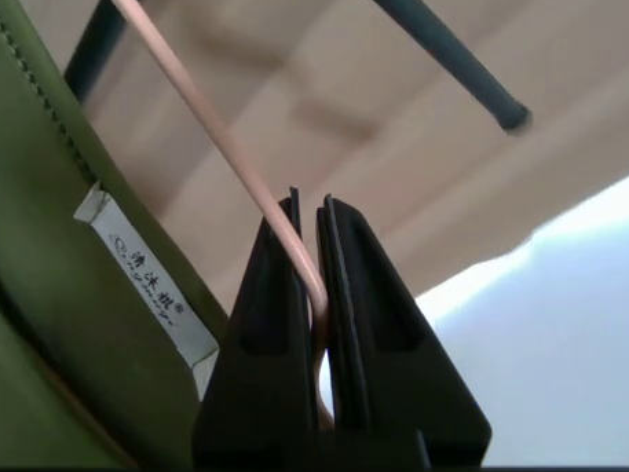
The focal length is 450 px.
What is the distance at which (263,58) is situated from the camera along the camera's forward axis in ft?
1.776

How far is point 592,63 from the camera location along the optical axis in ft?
1.977

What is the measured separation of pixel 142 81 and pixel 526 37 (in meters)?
0.473

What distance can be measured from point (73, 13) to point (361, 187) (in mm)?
473

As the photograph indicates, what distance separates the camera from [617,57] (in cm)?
59.9

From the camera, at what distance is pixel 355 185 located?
0.741 m

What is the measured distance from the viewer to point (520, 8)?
535 mm

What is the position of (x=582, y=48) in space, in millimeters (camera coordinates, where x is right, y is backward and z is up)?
(335, -585, 235)

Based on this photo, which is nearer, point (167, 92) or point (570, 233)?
point (167, 92)

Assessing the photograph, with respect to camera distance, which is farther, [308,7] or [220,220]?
[220,220]

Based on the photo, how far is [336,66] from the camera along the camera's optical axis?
1.905 ft

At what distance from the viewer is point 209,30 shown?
1.608 feet

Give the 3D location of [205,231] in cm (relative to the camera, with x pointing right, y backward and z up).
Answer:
(-19.7, -80.1, 0.7)

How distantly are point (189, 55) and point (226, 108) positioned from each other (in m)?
0.098

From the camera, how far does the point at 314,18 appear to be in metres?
0.516

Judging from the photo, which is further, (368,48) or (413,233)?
(413,233)

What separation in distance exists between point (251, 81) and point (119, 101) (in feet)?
0.549

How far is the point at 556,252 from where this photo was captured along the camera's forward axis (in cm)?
78.8

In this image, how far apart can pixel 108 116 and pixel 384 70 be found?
364mm

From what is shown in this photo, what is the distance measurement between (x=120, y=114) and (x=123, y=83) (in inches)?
1.96

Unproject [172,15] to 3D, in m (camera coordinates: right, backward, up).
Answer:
(-0.152, -0.467, 0.237)
